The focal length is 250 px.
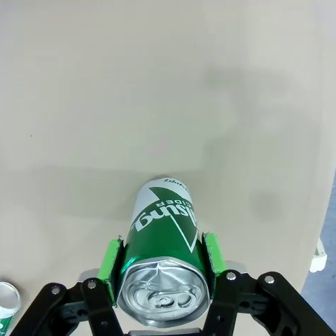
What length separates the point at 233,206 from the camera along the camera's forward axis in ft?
0.816

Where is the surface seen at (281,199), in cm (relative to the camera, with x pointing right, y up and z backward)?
(12.1, -3.3, -24.6)

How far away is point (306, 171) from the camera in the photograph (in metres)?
0.239

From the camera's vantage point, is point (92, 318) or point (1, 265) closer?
point (92, 318)

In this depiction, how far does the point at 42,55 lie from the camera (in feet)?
0.712

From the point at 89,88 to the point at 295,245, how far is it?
0.283 m

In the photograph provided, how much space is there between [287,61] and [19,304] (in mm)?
442

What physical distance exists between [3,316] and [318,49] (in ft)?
1.644

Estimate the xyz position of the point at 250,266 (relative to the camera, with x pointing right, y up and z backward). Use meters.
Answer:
(0.095, -0.115, -0.265)

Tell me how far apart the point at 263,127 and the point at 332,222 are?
4.518 feet

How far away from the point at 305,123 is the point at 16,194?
324 millimetres

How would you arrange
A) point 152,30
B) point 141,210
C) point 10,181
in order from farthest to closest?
point 10,181 > point 152,30 > point 141,210

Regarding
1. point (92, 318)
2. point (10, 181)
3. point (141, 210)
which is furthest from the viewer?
point (10, 181)

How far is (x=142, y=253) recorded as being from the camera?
0.123 metres

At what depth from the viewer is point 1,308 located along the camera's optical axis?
0.778ft

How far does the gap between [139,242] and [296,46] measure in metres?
0.234

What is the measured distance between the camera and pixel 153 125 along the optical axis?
0.762 feet

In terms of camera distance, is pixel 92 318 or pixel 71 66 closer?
pixel 92 318

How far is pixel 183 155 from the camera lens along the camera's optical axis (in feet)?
0.781

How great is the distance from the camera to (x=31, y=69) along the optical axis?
0.721 ft

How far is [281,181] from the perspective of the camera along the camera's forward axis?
24.2cm

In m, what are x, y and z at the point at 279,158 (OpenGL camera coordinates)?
(0.113, 0.010, -0.237)

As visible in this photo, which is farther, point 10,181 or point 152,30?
point 10,181
